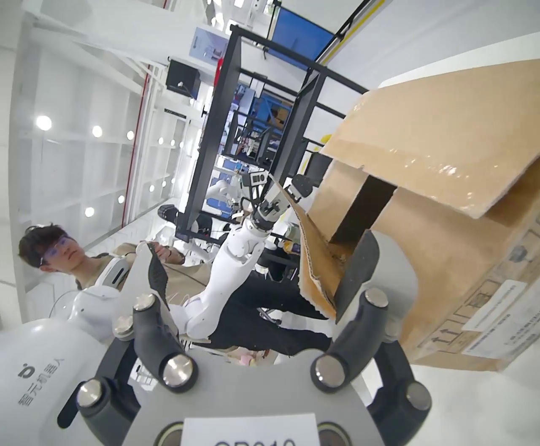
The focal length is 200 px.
Operator: closer one? pixel (89, 112) / pixel (103, 172)
Robot: That would be pixel (89, 112).
Operator: closer one? pixel (139, 351) / pixel (181, 104)
Robot: That would be pixel (139, 351).
Operator: closer one? pixel (431, 430) / pixel (57, 40)
Robot: That would be pixel (431, 430).
Operator: How far is pixel (431, 430) to pixel (57, 40), in m? Roughly is fine.
Robot: 4.7m or so.
